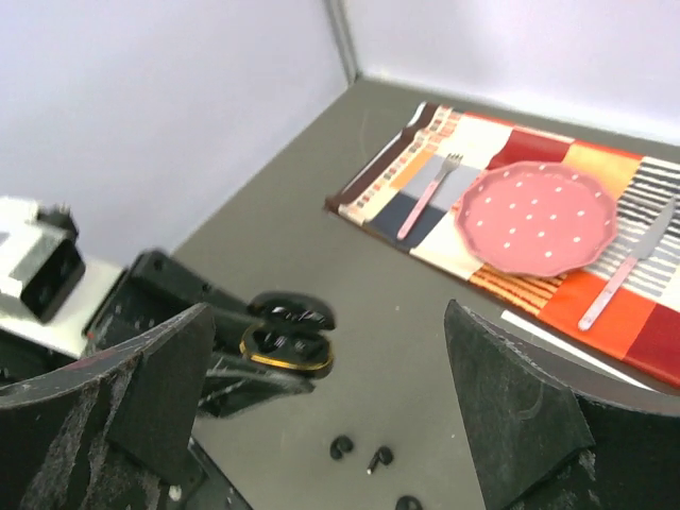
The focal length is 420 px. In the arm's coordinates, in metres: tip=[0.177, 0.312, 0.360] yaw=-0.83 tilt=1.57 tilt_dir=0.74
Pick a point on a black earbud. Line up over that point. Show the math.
Black earbud: pixel (341, 445)
Spot straight below the gripper: (421, 496)
Gap right in the image ≈ -0.079 m
Gap up in the image ≈ 0.052 m
Image right, in the arm's axes = (cos(yaw), sin(yaw)) = (cos(-0.83), sin(-0.83)) = (0.675, -0.738)
Image up, in the arm's axes = (-sin(yaw), cos(yaw)) = (0.738, 0.675)
Move = gap right · image right + gap up · image up = -0.079 · (0.675, -0.738) + 0.052 · (0.738, 0.675) = (-0.015, 0.093) m
New position = tip + move = (0.177, 0.312) + (-0.015, 0.093) = (0.162, 0.405) m
Distance to move = √((-0.015)² + 0.093²) = 0.094 m
Lined up to begin with (within 0.02 m)? 0.094 ≥ 0.02, so no
